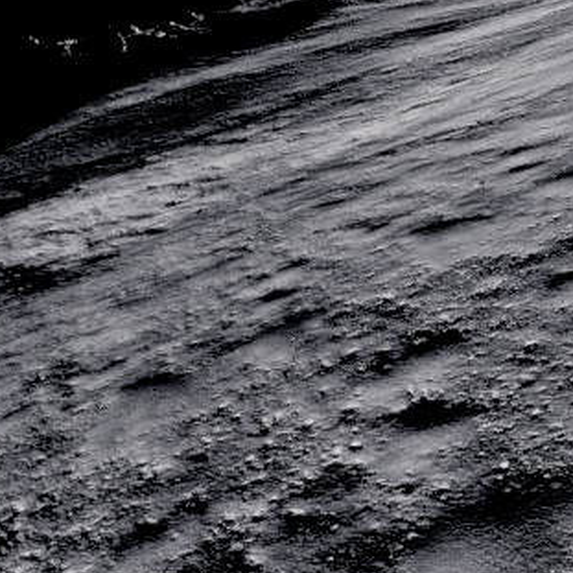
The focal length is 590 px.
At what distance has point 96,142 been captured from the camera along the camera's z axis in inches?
1675

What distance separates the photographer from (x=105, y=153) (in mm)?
39560

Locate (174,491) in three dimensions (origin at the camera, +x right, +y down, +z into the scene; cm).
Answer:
(-89, 165, 472)

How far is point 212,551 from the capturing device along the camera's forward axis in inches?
150

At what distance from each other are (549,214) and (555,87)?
8.48 meters

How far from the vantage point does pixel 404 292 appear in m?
6.29

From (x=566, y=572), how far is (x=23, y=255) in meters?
21.4

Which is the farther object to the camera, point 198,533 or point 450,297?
point 450,297

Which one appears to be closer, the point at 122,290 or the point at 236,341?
the point at 236,341

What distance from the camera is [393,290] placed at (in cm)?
647

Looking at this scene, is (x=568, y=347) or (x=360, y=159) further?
(x=360, y=159)

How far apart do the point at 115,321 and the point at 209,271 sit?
1719 millimetres

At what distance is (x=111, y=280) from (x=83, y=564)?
31.1ft

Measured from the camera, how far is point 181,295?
32.6 ft

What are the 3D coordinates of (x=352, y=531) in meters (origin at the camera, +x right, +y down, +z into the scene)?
(0.39, 1.49, 3.38)

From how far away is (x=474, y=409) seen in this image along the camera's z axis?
12.8ft

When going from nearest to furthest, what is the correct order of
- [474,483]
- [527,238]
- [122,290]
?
[474,483] → [527,238] → [122,290]

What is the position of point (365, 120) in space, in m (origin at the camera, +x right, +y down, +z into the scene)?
(2.94, -5.62, 22.01)

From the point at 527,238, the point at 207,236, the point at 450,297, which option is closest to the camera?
the point at 450,297

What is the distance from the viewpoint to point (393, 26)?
5258 cm

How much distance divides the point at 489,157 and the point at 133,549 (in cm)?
840

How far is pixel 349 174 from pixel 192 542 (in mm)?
10801

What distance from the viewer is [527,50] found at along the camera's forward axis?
2251cm
